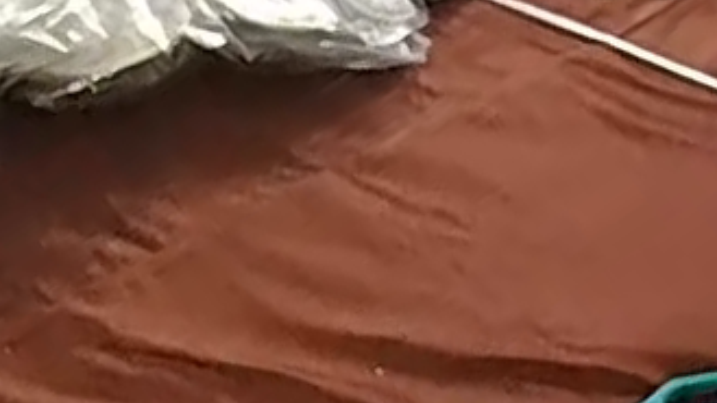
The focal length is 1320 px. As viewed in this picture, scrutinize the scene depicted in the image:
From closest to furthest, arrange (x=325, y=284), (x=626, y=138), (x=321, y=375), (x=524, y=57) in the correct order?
(x=321, y=375) < (x=325, y=284) < (x=626, y=138) < (x=524, y=57)

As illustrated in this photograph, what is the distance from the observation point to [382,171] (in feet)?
2.418

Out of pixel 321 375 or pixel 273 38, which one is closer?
pixel 321 375

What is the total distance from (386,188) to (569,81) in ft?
0.521

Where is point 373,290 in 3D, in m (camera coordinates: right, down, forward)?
(0.008, 0.044, 0.649)

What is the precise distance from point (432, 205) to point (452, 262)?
0.051 metres

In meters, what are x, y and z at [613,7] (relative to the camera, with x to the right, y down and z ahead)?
(0.174, -0.132, 0.898)

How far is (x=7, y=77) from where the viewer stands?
667 millimetres

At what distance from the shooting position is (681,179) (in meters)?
0.727

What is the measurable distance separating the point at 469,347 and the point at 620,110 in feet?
0.751

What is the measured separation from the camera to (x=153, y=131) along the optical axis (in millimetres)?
767

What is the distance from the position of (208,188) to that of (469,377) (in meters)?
0.207

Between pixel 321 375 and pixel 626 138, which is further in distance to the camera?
pixel 626 138

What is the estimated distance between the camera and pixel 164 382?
596mm

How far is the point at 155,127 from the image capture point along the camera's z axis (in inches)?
30.35

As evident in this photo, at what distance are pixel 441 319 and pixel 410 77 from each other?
0.739ft

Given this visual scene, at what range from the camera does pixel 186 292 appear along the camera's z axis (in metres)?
0.644

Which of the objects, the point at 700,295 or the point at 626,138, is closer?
the point at 700,295

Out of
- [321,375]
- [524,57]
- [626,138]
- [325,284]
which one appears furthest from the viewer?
[524,57]

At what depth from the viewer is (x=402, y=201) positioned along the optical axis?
0.714m

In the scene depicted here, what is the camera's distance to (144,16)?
2.471 feet

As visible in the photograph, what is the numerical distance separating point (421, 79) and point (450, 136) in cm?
6.3

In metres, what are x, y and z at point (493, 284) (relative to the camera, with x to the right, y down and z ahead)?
(0.068, 0.041, 0.658)
